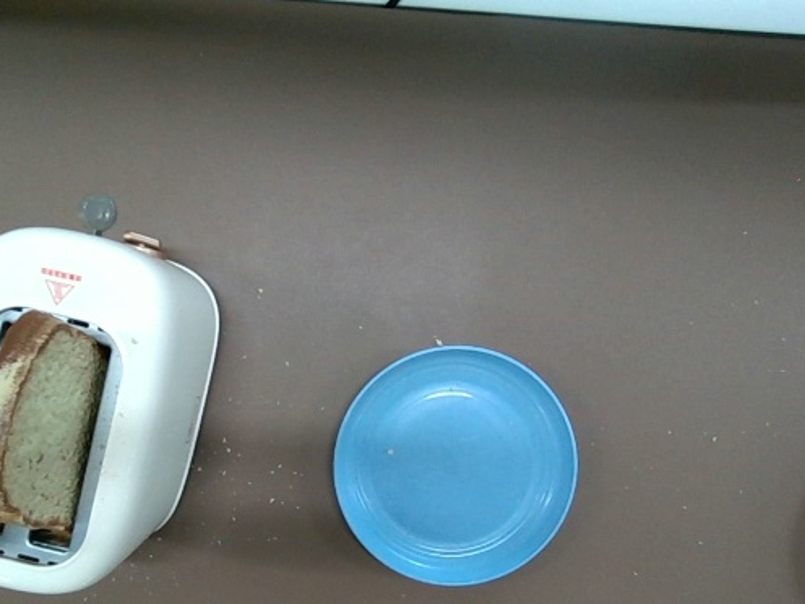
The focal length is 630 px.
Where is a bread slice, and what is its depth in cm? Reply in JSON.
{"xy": [26, 448], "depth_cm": 30.9}
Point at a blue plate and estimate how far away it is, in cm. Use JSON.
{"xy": [456, 448], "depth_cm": 53.0}
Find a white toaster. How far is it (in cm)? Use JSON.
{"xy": [127, 296], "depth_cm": 36.7}
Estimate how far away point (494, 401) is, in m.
0.525
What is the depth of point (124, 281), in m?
0.367
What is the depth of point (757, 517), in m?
0.539
